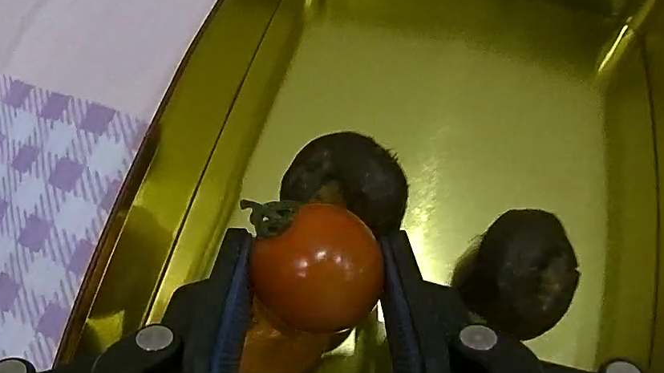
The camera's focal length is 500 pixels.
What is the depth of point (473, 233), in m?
0.162
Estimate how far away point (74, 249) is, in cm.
16.2
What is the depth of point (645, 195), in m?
0.165
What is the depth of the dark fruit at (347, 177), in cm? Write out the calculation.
Actual span ≈ 3.6 cm
Opposite edges: (295, 156), (406, 201)
Apparent span = √((406 − 295)² + (201 − 156)²) = 120 px
Distance = focal length × actual span / apparent span = 500 × 3.6 / 120 = 15.0 cm
